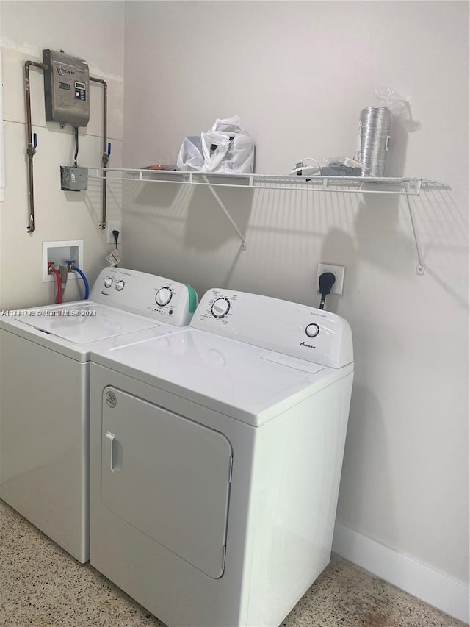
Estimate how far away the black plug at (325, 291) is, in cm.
185.5
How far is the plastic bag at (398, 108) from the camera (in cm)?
165.0
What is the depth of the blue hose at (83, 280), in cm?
244.3
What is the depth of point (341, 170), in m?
1.588
